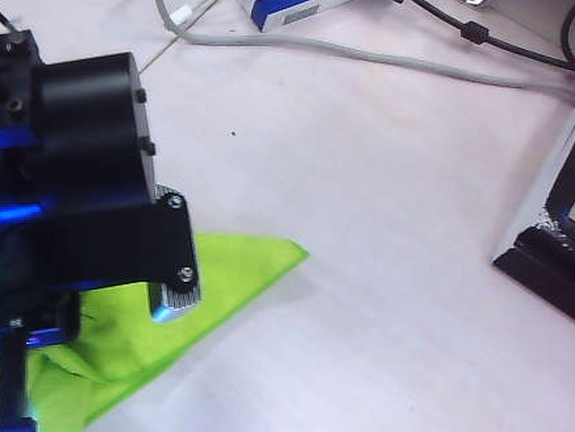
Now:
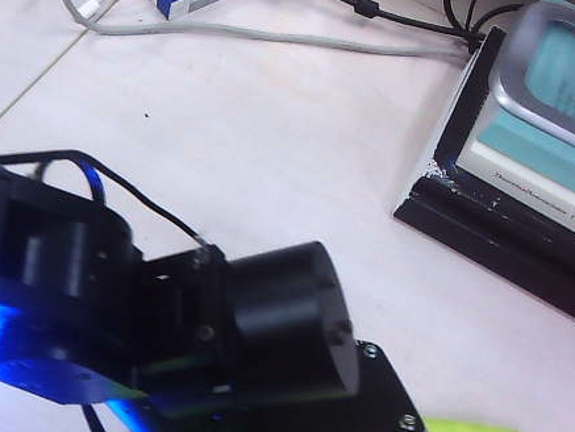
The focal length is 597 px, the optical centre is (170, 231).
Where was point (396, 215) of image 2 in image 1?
[496, 264]
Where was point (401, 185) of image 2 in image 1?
[503, 230]
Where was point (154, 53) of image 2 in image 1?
[245, 66]
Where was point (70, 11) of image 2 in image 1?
[162, 16]
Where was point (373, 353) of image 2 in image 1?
moved
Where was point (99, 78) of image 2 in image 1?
[186, 90]
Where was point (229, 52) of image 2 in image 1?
[324, 70]
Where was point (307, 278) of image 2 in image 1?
moved
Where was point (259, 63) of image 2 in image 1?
[355, 85]
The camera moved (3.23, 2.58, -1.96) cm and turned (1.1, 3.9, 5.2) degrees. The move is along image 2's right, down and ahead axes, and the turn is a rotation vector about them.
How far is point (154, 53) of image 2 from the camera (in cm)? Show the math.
In image 1: (245, 66)
Lens distortion: small
Corrected for the turn = (245, 66) rotated by (-1.1, -3.9, -5.2) degrees = (189, 75)
Disparity in x = 189 − 154 = 35 px
Pixels from centre = 189 − 170 = 19 px
Depth = (focal length × move right − pixels from centre × move ahead) / disparity = (597 × 3.23 − 19 × (-1.96)) / 35 = (1928.31 − (-37.24)) / 35 = 1965.55 / 35 = 56.2 cm
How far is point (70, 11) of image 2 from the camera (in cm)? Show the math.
In image 1: (162, 16)
Lens distortion: small
Corrected for the turn = (162, 16) rotated by (-1.1, -3.9, -5.2) degrees = (103, 31)
Disparity in x = 103 − 70 = 33 px
Pixels from centre = 103 − 170 = -67 px
Depth = (focal length × move right − pixels from centre × move ahead) / disparity = (597 × 3.23 − (-67) × (-1.96)) / 33 = (1928.31 − 131.32) / 33 = 1796.99 / 33 = 54.5 cm
